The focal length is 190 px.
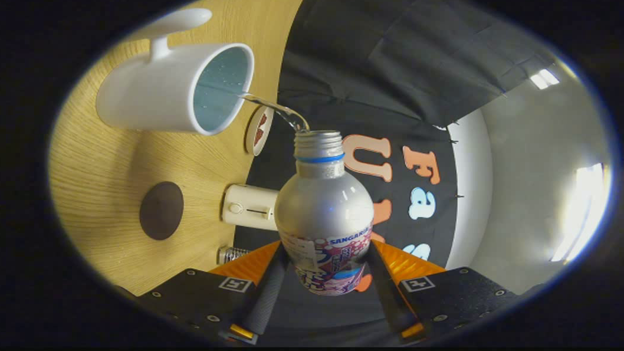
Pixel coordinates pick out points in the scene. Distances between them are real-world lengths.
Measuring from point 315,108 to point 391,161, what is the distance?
497 mm

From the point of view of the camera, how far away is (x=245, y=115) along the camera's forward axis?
47.4 centimetres

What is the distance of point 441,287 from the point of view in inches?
2.41

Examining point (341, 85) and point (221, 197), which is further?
point (341, 85)

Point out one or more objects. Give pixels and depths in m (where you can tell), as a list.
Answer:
- dark round coaster (162, 209): 0.188 m
- small white box (250, 206): 0.470 m
- thin clear stream (270, 108)
- bottle (324, 214): 0.099 m
- white cup (166, 95)
- wooden tabletop (99, 172)

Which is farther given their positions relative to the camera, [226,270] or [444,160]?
[444,160]

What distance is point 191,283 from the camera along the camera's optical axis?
68 millimetres

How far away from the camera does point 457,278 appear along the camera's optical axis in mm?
63

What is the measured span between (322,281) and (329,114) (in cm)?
93.2

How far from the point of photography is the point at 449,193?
0.926 m

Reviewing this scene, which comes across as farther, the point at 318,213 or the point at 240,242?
the point at 240,242

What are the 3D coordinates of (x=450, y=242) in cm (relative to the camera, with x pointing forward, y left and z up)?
(84.1, -79.6, -44.8)

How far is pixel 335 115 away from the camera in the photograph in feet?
3.073

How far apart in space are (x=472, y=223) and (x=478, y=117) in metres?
1.134

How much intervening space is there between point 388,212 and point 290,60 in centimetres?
92.3

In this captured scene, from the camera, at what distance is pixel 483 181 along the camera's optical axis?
1168mm

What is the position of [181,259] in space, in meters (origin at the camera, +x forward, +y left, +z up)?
(0.248, 0.231, -0.168)

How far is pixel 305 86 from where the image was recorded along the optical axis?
880mm
